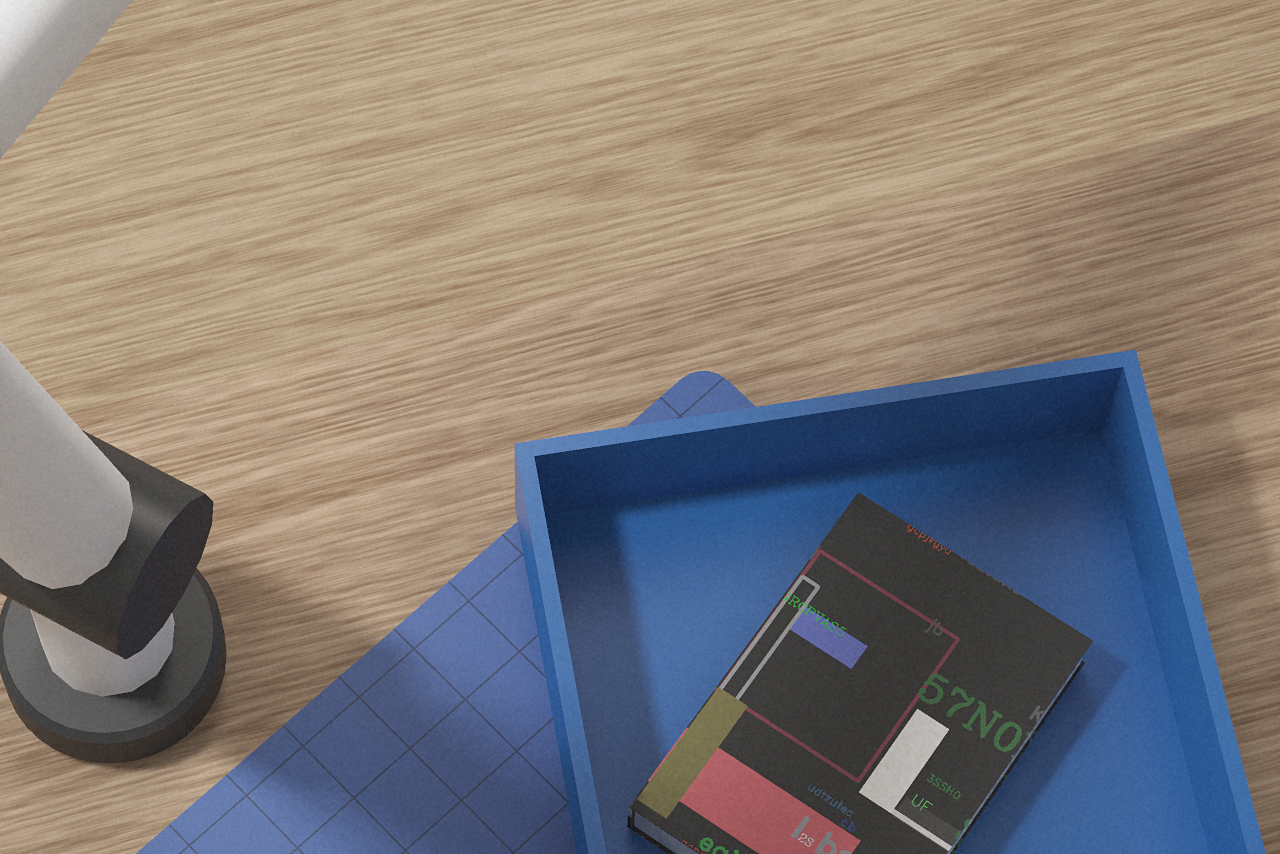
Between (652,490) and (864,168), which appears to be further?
(864,168)

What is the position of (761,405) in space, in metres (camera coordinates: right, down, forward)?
(0.060, -0.011, 1.868)

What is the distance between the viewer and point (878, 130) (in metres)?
2.84

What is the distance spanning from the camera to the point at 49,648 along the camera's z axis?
5.673ft

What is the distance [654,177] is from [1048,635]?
1089 mm

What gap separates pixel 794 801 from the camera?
174.7cm

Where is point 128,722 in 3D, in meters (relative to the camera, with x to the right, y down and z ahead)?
(-0.237, 0.137, 1.753)

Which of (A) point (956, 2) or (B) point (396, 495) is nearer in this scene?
(B) point (396, 495)

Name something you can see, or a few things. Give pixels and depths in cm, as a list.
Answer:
- book [864, 706]: 176.8 cm

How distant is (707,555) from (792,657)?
8.0cm

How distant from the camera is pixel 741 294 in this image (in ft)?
6.21

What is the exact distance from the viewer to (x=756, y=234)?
110.35 inches

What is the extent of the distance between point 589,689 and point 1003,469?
0.767 ft

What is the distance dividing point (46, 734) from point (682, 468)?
0.33 m

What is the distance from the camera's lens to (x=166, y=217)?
2.79m

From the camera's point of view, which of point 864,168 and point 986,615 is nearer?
point 986,615

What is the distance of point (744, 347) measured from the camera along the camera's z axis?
188.1 cm

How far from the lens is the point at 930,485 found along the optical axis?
1848 mm
